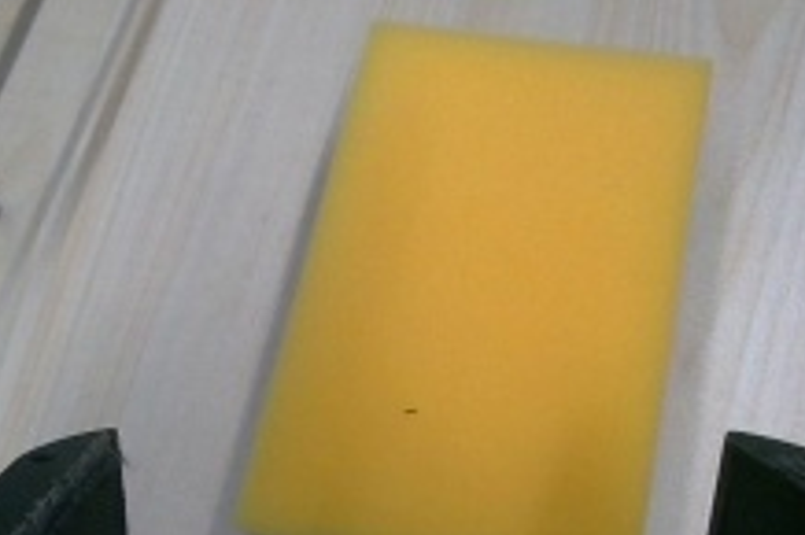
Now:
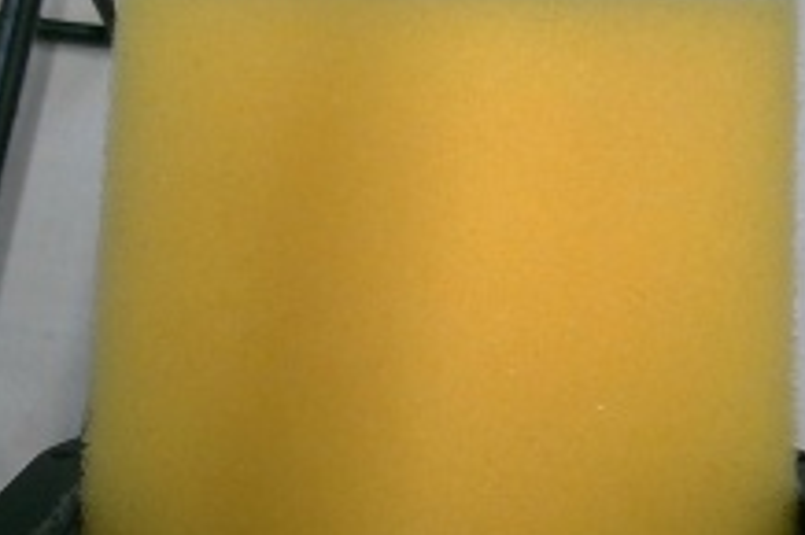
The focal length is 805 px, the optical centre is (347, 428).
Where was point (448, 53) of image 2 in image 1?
out of view
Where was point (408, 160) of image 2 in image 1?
out of view
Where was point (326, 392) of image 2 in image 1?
out of view
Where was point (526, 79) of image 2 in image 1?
out of view
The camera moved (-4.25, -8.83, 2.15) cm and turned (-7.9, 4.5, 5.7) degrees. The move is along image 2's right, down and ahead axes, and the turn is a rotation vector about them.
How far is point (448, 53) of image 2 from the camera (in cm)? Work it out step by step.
Match in image 1: out of view, so can't triangulate
Depth by eye ≈ 6.8 cm
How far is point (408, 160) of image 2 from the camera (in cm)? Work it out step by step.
Match in image 1: out of view, so can't triangulate
Depth by eye ≈ 6.8 cm
